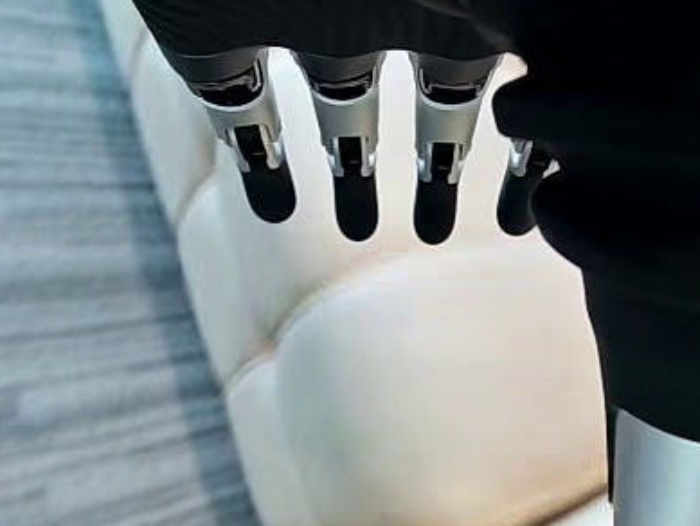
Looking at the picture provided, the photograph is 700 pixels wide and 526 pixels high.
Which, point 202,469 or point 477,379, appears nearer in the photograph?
point 477,379

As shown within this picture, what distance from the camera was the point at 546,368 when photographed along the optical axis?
0.41 m

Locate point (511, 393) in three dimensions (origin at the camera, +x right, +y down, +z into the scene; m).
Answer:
(0.118, 0.094, 0.392)

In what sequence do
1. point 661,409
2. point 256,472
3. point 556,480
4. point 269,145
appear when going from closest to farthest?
point 661,409 < point 269,145 < point 556,480 < point 256,472

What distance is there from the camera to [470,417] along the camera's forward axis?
373 millimetres

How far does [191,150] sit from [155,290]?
0.696ft

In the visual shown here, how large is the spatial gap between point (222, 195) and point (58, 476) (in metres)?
0.34

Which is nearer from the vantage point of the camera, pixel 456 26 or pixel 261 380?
pixel 456 26

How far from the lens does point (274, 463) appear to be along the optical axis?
1.612 feet

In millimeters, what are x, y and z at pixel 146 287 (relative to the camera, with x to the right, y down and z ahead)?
(-251, 33, 725)

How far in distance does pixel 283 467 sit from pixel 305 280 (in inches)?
6.71

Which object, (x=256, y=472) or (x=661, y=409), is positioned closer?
(x=661, y=409)

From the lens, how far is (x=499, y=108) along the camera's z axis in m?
0.07

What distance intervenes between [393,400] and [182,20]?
0.32m

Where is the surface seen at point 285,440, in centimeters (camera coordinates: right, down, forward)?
(-5.4, 14.8, 45.8)

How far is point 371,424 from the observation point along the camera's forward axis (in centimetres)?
37.6

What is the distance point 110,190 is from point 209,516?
436 millimetres

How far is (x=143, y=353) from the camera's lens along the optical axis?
678 mm

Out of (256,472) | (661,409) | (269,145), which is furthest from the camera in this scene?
(256,472)

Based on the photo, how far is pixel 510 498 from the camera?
0.36 m

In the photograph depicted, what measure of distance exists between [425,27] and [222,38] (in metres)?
0.03

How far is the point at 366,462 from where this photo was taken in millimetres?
375

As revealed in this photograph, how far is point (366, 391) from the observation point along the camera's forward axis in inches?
15.05
